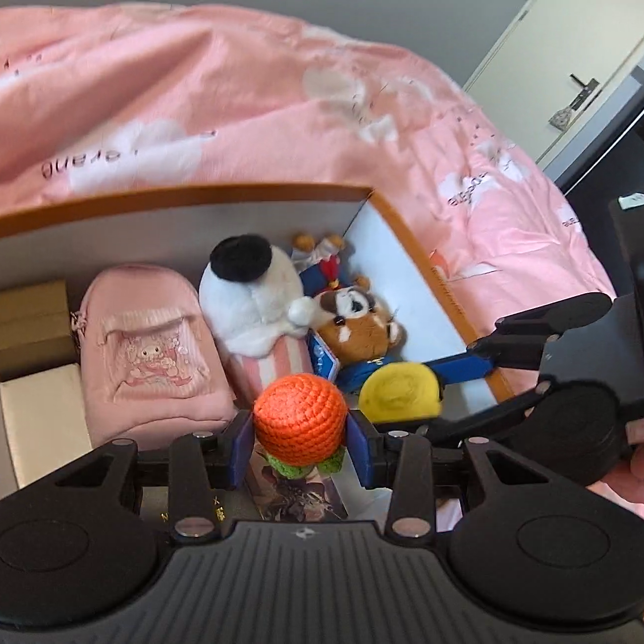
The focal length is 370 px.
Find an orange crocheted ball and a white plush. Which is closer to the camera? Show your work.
Orange crocheted ball: pixel (301, 412), depth ≈ 13.8 cm
White plush: pixel (248, 316), depth ≈ 22.3 cm
Comparison: 13.8 < 22.3
Answer: orange crocheted ball
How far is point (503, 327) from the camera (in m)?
0.210
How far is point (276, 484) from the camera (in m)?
0.222
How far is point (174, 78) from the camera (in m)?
0.304
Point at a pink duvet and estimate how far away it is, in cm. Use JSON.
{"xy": [28, 106], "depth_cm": 21.4}
